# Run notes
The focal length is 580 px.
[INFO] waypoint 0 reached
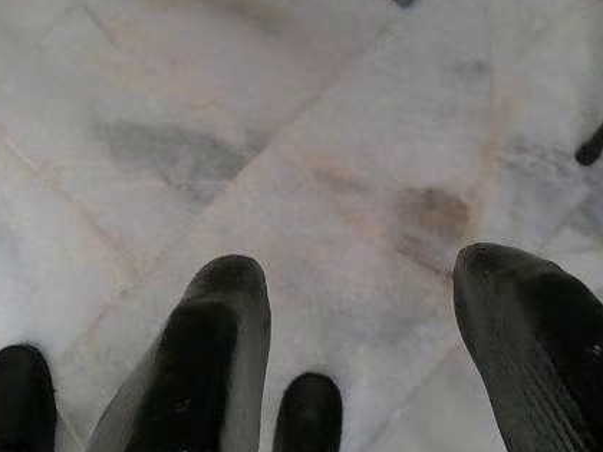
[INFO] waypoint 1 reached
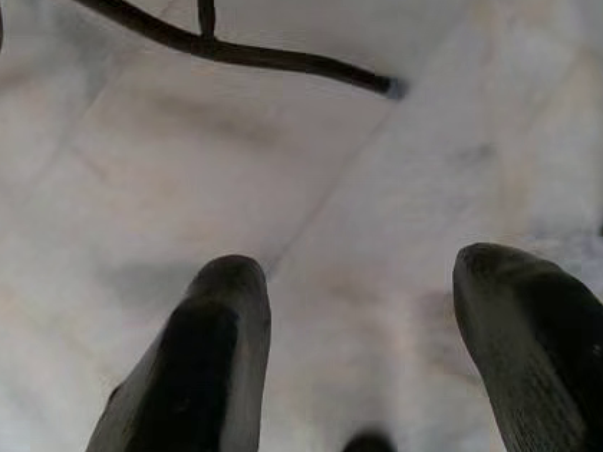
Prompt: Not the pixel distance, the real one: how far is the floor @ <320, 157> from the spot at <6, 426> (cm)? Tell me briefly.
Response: Roughly 48.4 cm.

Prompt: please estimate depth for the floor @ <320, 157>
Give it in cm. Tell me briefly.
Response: Depth: 69.5 cm.

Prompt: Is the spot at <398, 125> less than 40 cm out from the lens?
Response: no

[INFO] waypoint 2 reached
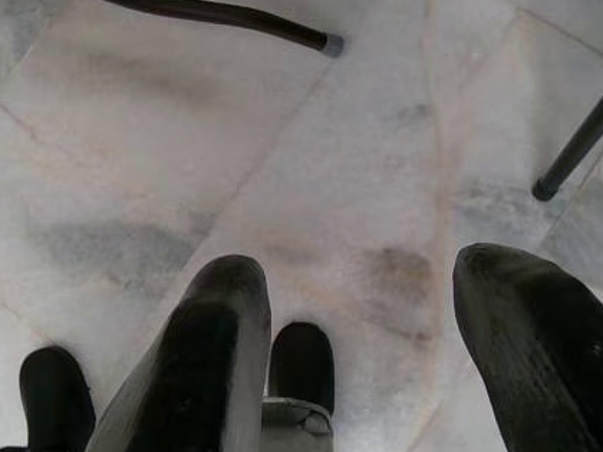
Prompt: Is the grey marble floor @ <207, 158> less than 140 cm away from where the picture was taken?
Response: yes

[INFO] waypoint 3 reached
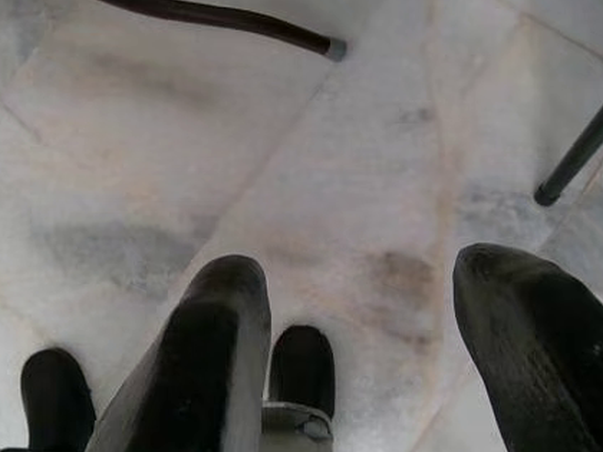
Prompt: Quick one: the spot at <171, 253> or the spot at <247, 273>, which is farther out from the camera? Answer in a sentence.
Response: The farther one is the spot at <171, 253>.

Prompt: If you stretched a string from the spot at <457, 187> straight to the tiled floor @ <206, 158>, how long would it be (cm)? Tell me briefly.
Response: About 29.3 cm apart.

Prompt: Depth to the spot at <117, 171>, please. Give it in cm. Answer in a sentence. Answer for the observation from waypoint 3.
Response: I'd say 69.0 cm.

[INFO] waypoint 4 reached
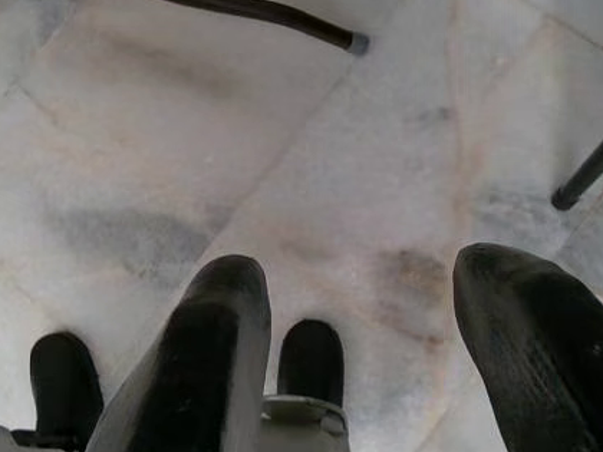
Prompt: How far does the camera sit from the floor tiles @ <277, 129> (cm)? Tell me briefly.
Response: 67.8 cm.

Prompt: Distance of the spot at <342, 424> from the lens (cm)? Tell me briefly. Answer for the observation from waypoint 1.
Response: Estimated at 63.8 cm.

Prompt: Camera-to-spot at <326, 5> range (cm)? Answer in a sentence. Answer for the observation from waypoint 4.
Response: The spot at <326, 5> sits about 69.0 cm away.

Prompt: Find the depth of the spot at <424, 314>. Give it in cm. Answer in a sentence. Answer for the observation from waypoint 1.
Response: That's 64.8 cm.

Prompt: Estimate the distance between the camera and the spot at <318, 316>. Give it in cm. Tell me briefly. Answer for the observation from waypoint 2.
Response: 65.1 cm from the camera.

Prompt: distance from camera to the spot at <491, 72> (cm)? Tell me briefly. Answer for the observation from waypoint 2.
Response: Close to 66.9 cm.

